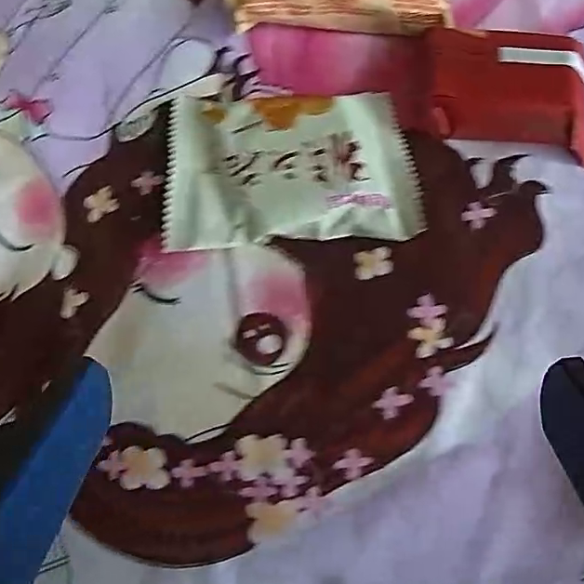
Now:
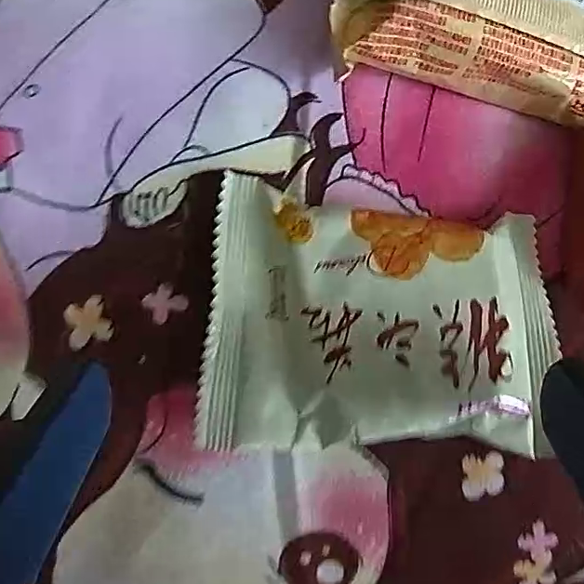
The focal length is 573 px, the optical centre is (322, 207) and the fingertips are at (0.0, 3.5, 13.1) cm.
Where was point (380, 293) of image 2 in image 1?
[270, 140]
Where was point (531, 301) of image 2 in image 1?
[387, 141]
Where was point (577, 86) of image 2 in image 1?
[398, 1]
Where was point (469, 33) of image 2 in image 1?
out of view
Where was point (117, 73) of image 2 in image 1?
[107, 58]
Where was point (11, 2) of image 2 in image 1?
[34, 31]
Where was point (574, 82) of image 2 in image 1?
out of view
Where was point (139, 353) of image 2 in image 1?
[132, 214]
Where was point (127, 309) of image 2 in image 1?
[124, 190]
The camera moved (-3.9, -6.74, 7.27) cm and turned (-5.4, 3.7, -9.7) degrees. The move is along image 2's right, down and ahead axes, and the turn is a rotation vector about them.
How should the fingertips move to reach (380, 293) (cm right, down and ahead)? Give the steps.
In image 1: (270, 140)
Lens distortion: small
Corrected for the turn = (270, 140) rotated by (5.4, -3.7, 9.7) degrees = (248, 73)
Parallax in y = 73 - 293 = -220 px
Pixels from centre = 73 - 207 = -134 px
Depth = (focal length · move down - pixels from centre · move ahead) / parallax = (573 · (-6.74) - (-134) · 7.27) / (-220) = (-3862.02 - (-974.18)) / (-220) = -2887.84 / (-220) = 13.1 cm
Right of the camera = (x - centre x) · depth / focal length = (380 - 322) · 13.1 / 573 = 1.3 cm
Down from the camera = (y - centre y) · depth / focal length = (293 - 207) · 13.1 / 573 = 2.0 cm
Offset = (right, down, depth) - fingertips = (1.3, 2.0, 13.1) - (0.0, 3.5, 13.1) = (1.3, -1.5, 0.0) cm
Between the fingers? maybe
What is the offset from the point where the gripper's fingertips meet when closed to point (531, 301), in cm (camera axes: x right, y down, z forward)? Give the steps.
In image 1: (387, 141)
Lens distortion: significant, but it mostly cancels in the depth
Corrected for the turn = (387, 141) rotated by (5.4, -3.7, 9.7) degrees = (365, 95)
Parallax in y = 95 - 301 = -206 px
Pixels from centre = 95 - 207 = -112 px
Depth = (focal length · move down - pixels from centre · move ahead) / parallax = (573 · (-6.74) - (-112) · 7.27) / (-206) = (-3862.02 - (-814.24)) / (-206) = -3047.78 / (-206) = 14.8 cm
Right of the camera ≈ 5.7 cm
Down from the camera ≈ 2.6 cm
Offset = (right, down, depth) - fingertips = (5.7, 2.6, 14.8) - (0.0, 3.5, 13.1) = (5.7, -0.9, 1.7) cm
Between the fingers? no
